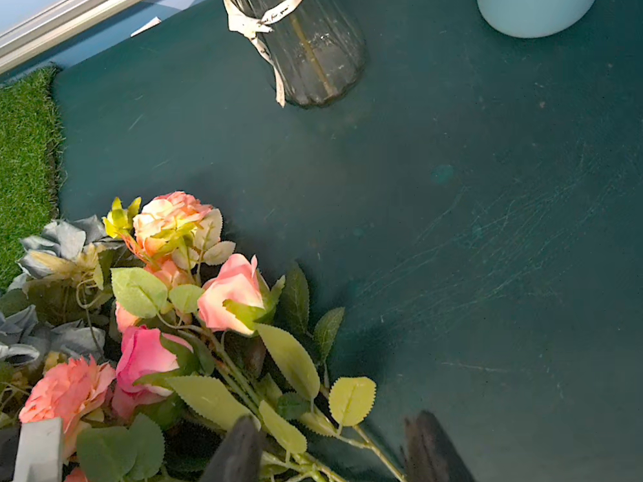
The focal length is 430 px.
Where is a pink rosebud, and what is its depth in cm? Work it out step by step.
Location: (236, 284)
Opposite edges: (204, 289), (263, 297)
Apparent span = sqrt((263 - 204)^2 + (297 - 289)^2) = 60 px
True span: about 4.8 cm
Depth = focal length * true span / apparent span = 430 * 4.8 / 60 = 34.4 cm
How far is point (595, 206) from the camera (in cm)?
32.7
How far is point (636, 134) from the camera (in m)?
0.336
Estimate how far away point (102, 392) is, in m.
0.322
